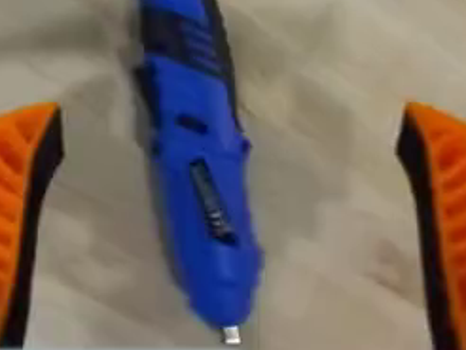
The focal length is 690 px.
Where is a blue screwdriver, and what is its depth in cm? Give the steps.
Pixel: (186, 72)
Endpoints: (153, 157), (246, 140)
Apparent size = sqrt((246 - 153)^2 + (157 - 140)^2) = 95 px
Actual size: about 5.1 cm
Distance from the camera = focal length * actual size / apparent size = 690 * 5.1 / 95 = 37.0 cm
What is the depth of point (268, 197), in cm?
42.1
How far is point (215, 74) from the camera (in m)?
0.364
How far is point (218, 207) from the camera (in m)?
0.363
